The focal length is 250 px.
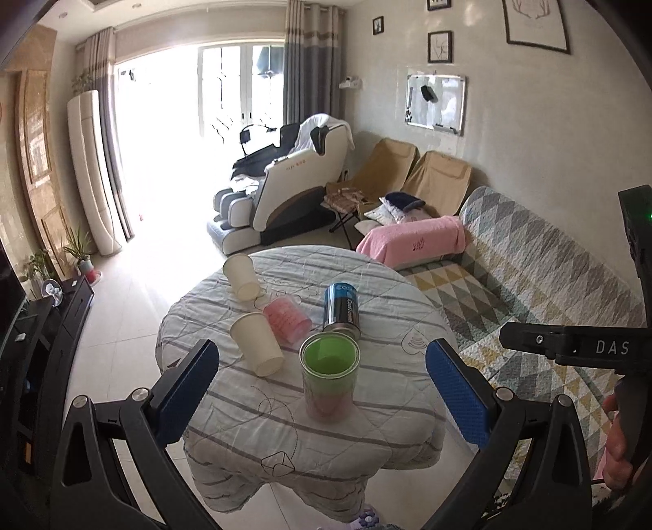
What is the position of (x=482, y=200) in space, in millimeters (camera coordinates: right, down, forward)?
(896, -373, 1143)

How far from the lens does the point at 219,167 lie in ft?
8.551

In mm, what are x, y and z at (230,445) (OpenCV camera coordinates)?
(-124, 243, 265)

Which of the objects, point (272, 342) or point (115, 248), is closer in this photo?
point (272, 342)

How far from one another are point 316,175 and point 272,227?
563 mm

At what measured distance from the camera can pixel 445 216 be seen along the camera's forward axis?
1.301 m

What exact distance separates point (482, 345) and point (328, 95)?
2743 mm

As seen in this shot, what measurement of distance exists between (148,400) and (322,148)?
210.5 cm

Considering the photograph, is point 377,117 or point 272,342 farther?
point 377,117

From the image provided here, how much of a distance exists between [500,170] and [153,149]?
10.873 ft

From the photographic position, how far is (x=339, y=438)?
285 mm

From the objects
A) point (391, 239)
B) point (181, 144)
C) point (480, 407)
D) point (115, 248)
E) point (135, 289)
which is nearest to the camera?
point (480, 407)

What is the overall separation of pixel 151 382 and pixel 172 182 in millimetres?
2476

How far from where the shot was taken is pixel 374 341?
0.431 m

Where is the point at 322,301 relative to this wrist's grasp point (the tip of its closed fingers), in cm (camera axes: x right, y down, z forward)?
(0.4, 3.3, 38.9)

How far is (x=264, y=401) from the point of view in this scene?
0.330 metres

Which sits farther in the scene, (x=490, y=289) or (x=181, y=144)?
(x=181, y=144)

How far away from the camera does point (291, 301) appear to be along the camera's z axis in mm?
445

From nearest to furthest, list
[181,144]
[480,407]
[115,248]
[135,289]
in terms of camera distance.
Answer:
[480,407]
[135,289]
[115,248]
[181,144]

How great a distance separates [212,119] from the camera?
7.344ft

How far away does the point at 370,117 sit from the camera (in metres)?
2.112

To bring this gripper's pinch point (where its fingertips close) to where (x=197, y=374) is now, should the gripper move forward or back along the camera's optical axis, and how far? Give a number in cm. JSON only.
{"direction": "back", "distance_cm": 4.3}

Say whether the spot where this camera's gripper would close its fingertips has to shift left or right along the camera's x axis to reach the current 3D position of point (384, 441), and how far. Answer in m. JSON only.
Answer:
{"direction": "right", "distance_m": 0.089}

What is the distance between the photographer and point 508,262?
3.227 ft

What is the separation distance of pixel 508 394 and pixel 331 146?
2183mm

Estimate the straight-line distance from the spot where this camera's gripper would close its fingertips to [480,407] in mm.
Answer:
88

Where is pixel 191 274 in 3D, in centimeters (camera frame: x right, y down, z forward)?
(-97.5, 5.0, 172.4)
